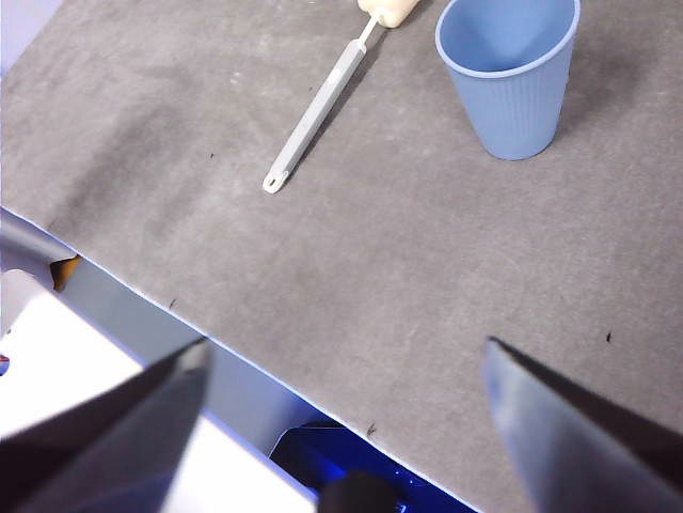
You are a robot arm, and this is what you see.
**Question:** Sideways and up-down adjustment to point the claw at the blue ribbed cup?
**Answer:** Right by 10.9 cm, up by 8.5 cm

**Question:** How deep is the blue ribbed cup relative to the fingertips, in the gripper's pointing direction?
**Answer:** About 25.3 cm

